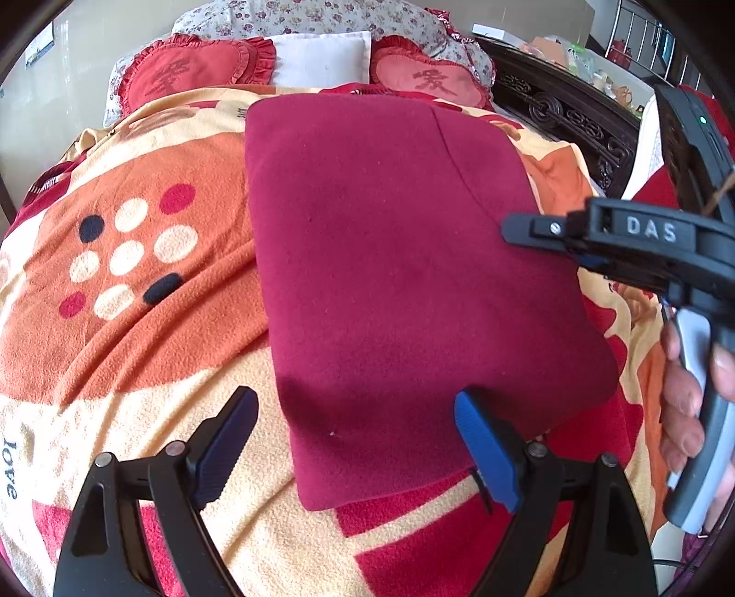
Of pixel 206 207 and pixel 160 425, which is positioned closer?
pixel 160 425

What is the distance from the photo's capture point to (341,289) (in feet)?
0.411

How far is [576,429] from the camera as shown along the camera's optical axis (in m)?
0.140

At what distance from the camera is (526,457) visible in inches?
2.47

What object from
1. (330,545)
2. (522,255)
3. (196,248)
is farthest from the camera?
(196,248)

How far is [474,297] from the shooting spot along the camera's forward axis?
0.131 m

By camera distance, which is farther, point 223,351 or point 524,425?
point 223,351

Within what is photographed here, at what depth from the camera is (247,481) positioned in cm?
11.8

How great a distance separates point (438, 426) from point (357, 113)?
188 mm

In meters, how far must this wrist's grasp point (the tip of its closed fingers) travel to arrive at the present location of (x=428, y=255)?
0.073

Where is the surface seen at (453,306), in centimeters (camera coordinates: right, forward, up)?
(4.7, 12.9, 0.4)

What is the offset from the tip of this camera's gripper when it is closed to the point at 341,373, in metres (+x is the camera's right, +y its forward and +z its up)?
(-0.006, -0.010, 0.009)

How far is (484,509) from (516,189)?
7.74 inches

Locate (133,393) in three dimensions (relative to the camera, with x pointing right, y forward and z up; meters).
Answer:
(-0.138, 0.131, -0.050)

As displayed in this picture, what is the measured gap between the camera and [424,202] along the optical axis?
0.141 m

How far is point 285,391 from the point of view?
4.77 inches

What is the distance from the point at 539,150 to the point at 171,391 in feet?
2.097

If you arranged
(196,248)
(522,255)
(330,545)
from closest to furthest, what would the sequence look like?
(330,545)
(522,255)
(196,248)

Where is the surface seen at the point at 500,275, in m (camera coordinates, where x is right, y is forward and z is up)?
(0.078, 0.137, 0.021)

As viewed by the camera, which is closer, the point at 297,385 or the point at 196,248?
the point at 297,385

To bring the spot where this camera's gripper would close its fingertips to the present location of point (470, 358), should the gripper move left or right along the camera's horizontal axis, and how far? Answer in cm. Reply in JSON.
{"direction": "right", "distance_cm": 5.4}

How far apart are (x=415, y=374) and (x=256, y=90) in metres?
0.504

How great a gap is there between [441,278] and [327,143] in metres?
0.101

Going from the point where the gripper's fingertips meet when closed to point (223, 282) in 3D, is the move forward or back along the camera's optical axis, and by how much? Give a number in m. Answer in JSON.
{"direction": "forward", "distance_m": 0.046}

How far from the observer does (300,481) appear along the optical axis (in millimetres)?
117

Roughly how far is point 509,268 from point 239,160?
0.218 m

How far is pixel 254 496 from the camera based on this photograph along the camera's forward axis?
0.373ft
